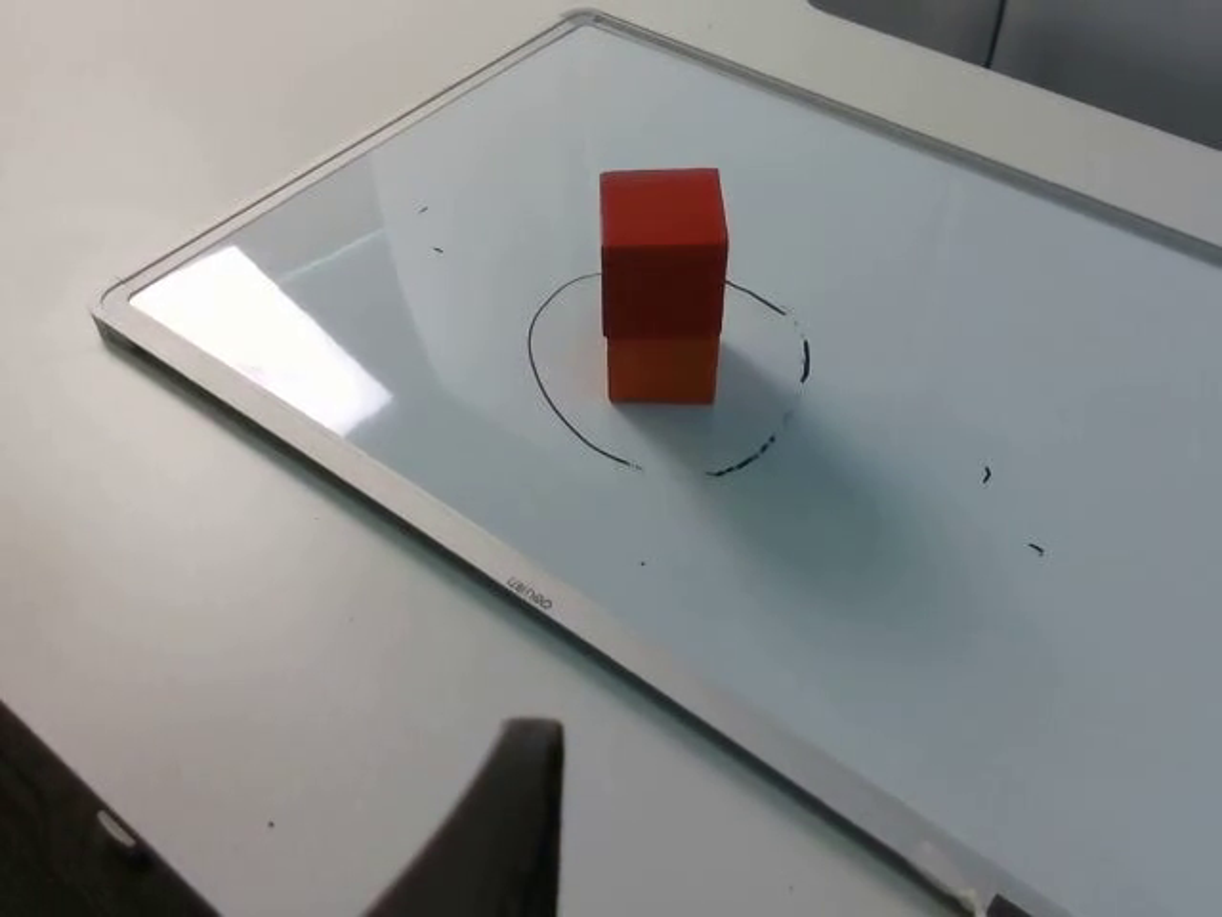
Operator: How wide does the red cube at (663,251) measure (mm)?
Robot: 48
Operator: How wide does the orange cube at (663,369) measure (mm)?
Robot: 47
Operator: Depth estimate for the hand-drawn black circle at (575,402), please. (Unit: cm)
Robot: 53.3
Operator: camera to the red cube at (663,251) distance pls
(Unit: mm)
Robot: 451
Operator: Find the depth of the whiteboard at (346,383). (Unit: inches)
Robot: 21.5
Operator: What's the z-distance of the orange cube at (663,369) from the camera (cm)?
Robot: 51.0
